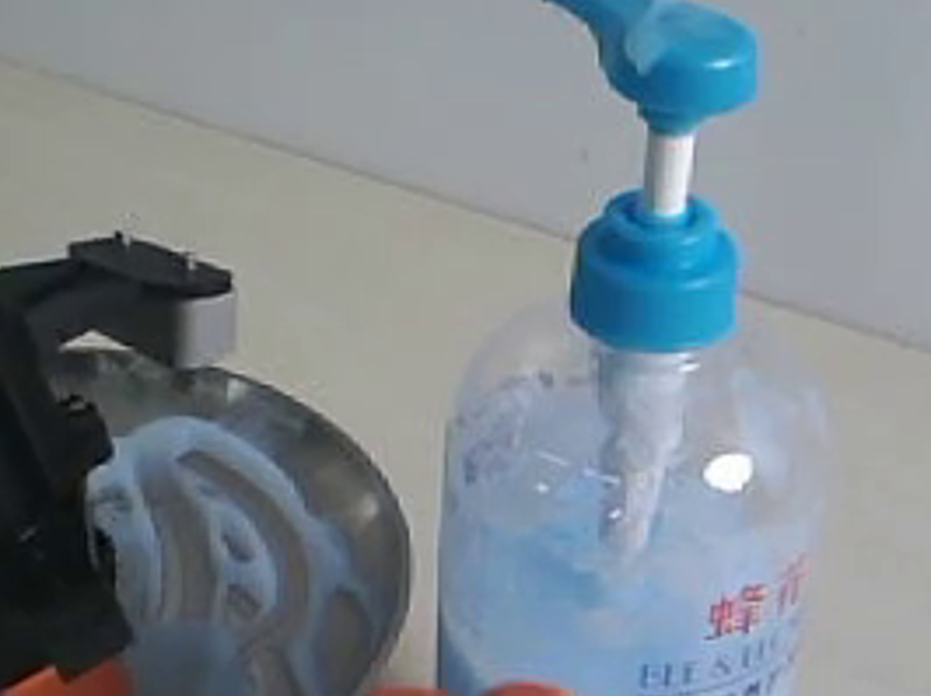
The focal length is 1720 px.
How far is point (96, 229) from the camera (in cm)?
81.0
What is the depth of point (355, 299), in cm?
76.4
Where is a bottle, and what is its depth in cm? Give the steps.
Position in the image: (631, 487)
Opposite edges: (455, 413), (820, 478)
Size in pixels = √((820 - 455)² + (478 - 413)²) = 371 px
Real size ≈ 8.4 cm
Depth = focal length · real size / size in pixels = 1720 · 8.4 / 371 = 38.9 cm
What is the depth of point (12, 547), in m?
0.47
